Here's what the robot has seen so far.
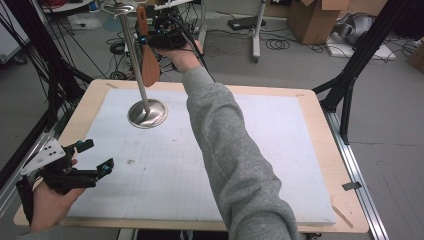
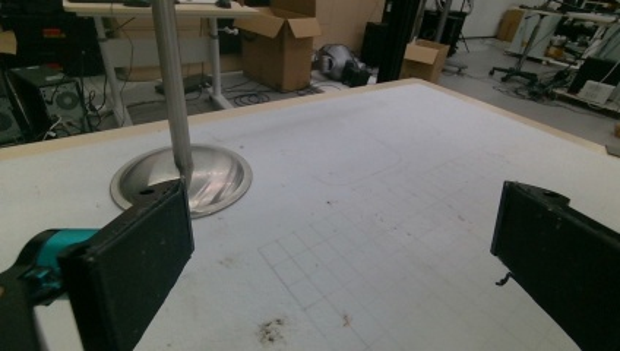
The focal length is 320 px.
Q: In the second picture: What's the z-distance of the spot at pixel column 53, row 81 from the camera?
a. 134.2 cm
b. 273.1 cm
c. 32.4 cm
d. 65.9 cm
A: a
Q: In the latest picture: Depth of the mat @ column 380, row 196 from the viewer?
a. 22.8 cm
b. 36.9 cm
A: b
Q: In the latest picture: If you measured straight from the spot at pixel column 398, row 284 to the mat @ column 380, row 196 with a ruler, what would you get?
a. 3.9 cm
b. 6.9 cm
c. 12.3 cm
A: c
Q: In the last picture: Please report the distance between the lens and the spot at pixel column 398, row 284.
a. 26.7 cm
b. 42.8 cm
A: a
